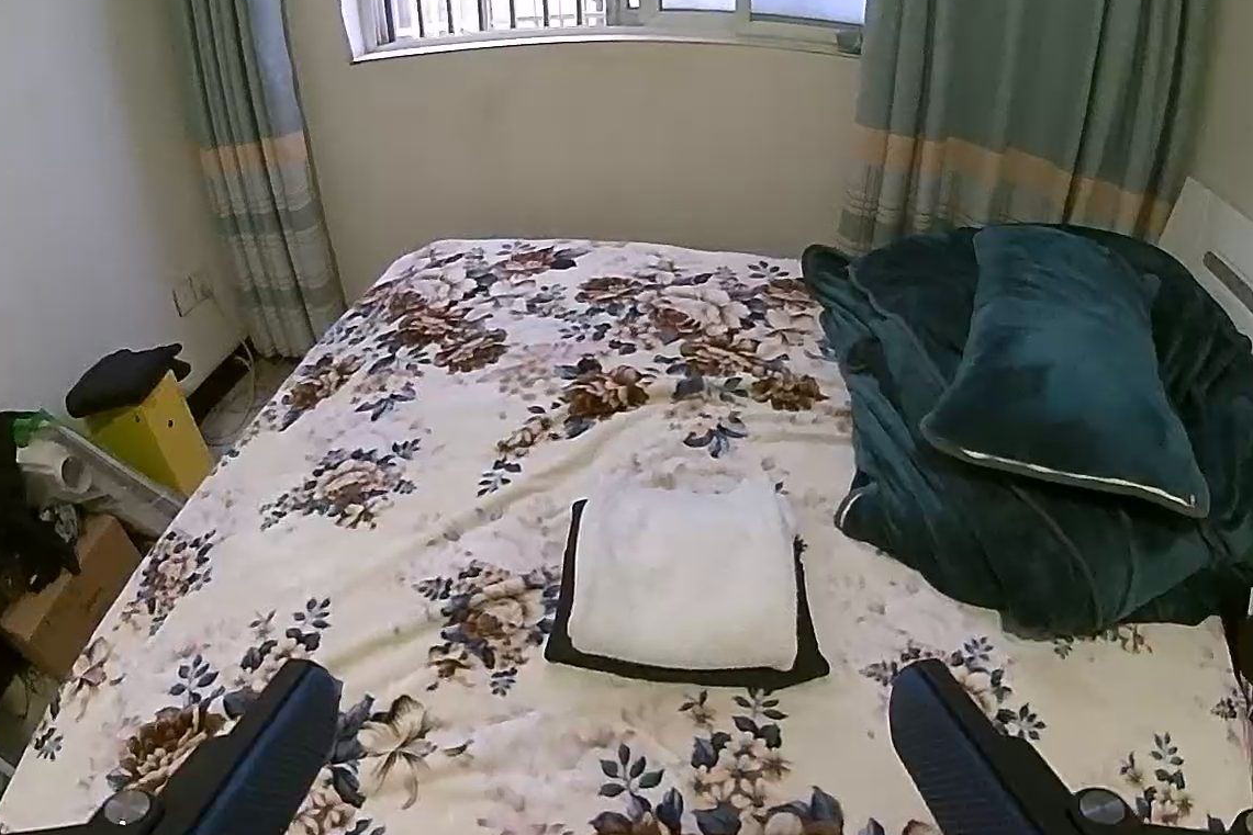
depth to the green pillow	72.5 cm
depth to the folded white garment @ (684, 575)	73.6 cm
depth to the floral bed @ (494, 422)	105.4 cm
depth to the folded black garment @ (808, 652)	73.7 cm
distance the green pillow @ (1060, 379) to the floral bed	83.5 cm
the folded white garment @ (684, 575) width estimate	24.5 cm
